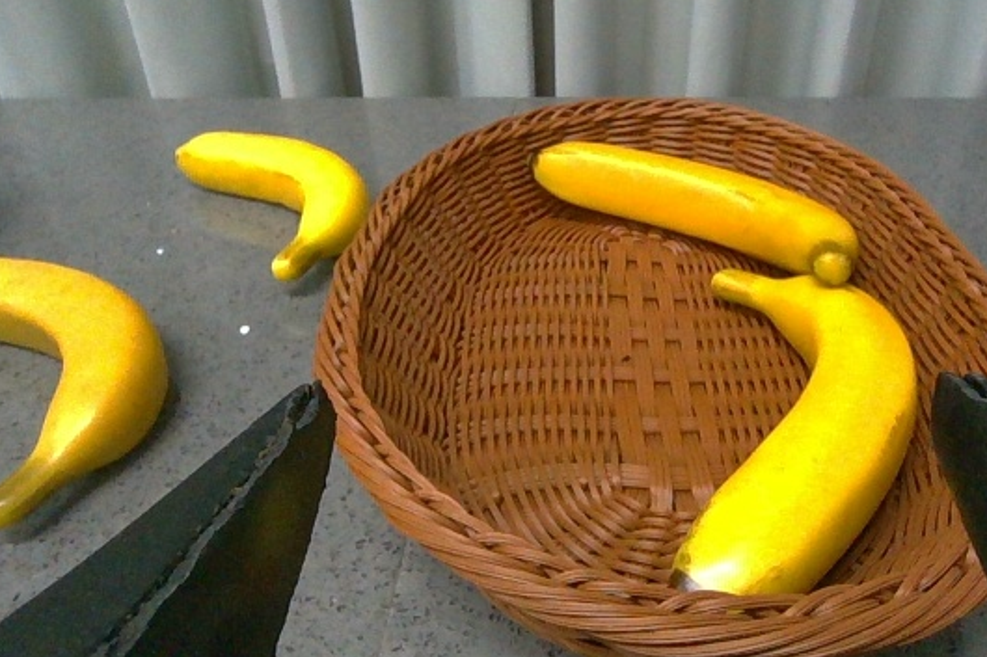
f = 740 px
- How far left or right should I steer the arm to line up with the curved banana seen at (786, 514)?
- Looks like 6.1 cm right.
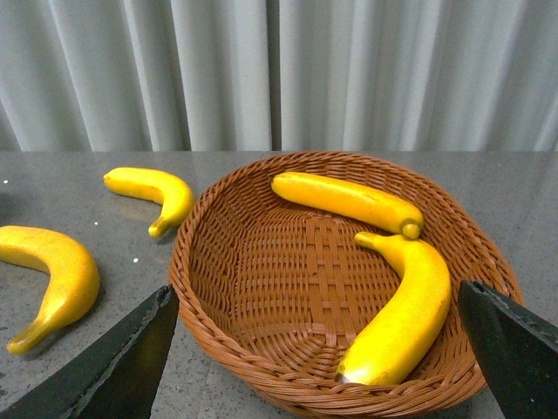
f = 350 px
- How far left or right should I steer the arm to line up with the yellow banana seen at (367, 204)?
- Looks like 8.5 cm right.
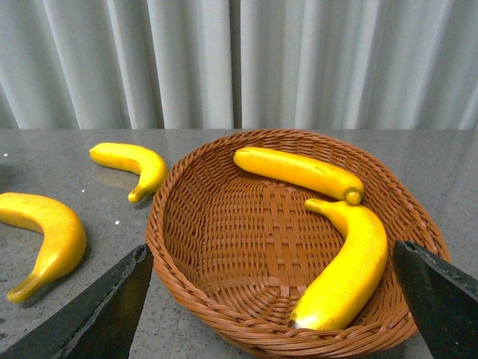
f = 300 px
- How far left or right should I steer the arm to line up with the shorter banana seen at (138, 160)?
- Looks like 16.1 cm left.
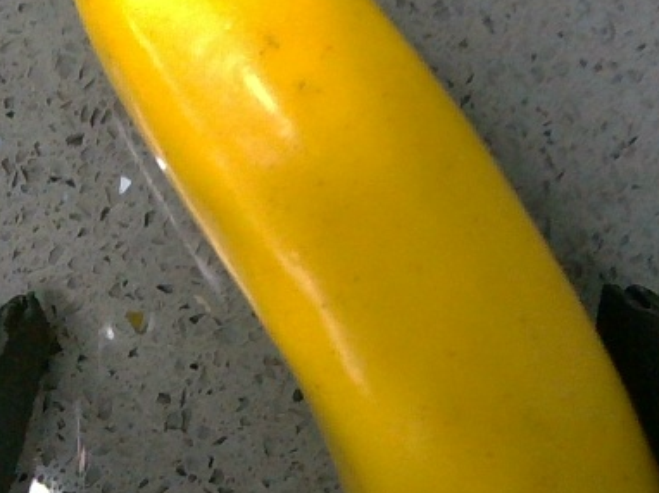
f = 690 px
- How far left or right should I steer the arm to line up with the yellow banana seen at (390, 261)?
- Looks like 0.8 cm right.
